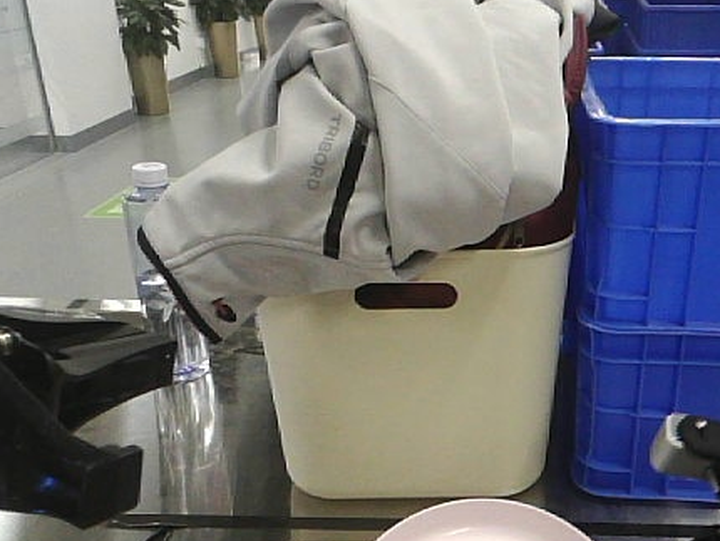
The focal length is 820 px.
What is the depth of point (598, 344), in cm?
65.2
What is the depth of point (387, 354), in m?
0.638
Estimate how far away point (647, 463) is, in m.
0.695
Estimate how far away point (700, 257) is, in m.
0.611
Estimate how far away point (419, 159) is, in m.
0.491
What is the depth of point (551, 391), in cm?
67.4
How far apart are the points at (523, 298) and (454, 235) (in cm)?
11.0
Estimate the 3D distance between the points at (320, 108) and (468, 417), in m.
0.276
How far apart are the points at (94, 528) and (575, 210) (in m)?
0.471
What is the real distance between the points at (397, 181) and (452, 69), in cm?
9.1
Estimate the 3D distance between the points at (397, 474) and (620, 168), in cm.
30.4
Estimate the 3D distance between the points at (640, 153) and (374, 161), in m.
0.203
